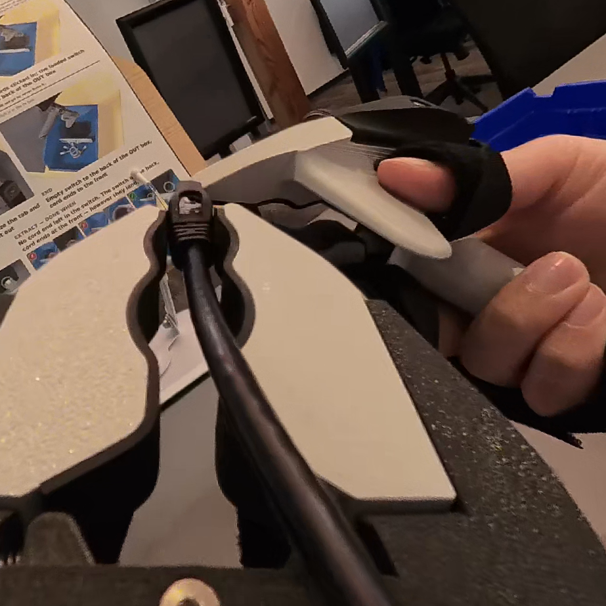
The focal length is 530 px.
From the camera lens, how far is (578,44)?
1.27 metres

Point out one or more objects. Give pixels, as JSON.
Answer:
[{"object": "black cord", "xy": [270, 444]}]

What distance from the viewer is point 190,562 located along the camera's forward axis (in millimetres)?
378

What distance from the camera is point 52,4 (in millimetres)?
494

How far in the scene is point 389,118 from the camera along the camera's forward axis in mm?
177

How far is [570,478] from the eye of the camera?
1.132 feet

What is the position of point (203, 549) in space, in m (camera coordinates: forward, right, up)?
(0.382, -0.076, -0.168)

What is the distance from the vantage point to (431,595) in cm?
6.0

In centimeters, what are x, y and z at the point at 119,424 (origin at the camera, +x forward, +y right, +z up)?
(7.0, -2.6, -1.6)

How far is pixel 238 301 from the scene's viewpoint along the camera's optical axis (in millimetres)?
99

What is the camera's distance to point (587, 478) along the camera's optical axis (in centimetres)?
34.2
